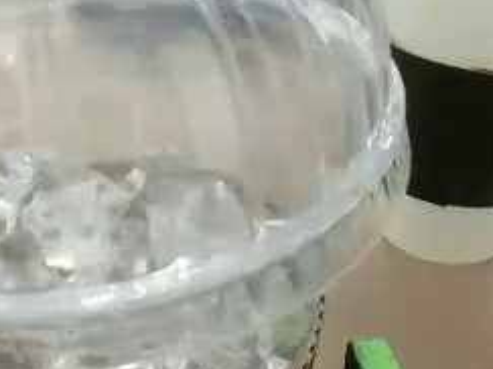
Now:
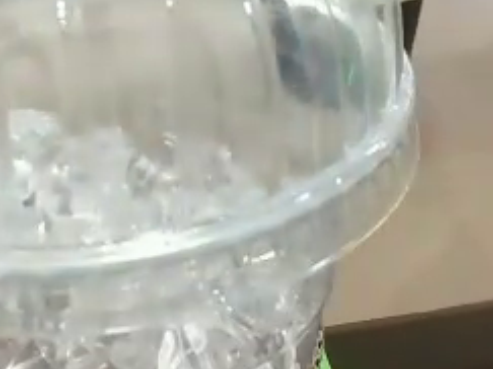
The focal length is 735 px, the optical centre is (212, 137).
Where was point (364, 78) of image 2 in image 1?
moved
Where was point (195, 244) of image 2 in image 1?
moved
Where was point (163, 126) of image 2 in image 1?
moved
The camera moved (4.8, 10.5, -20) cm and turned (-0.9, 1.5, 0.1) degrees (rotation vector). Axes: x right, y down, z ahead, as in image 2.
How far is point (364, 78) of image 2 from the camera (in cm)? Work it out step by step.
Same point in image 1: it moved, so can't triangulate
Depth by eye ≈ 8.4 cm
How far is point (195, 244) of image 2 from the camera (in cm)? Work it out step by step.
Same point in image 1: it moved, so can't triangulate
Depth by eye ≈ 7.6 cm
